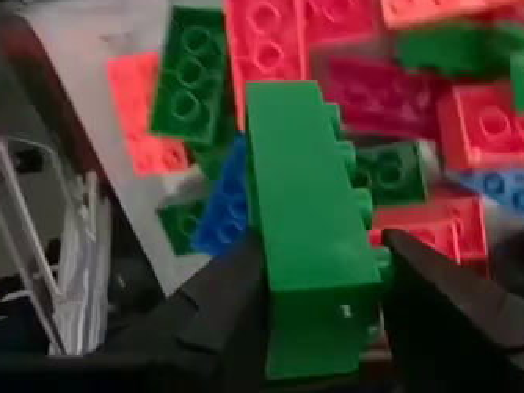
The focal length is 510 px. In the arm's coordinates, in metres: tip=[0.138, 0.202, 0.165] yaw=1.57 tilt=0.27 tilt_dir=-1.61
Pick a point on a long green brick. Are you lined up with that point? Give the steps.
Long green brick: pixel (308, 218)
Where the gripper would land: (333, 250)
Error right in the image ≈ -0.003 m
Error up in the image ≈ 0.013 m
Image right, in the arm's axes = (cos(yaw), sin(yaw)) = (cos(1.57), sin(1.57)) = (0.001, 1.000)
Image up, in the arm's axes = (-sin(yaw), cos(yaw)) = (-1.000, 0.001)
Move = error right × image right + error up × image up = -0.003 × (0.001, 1.000) + 0.013 × (-1.000, 0.001) = (-0.013, -0.003) m
Goal = tip + move = (0.138, 0.202) + (-0.013, -0.003) = (0.125, 0.199) m
Distance to move = √((-0.013)² + (-0.003)²) = 0.013 m
Lined up (within 0.02 m)? 0.013 < 0.02, so yes
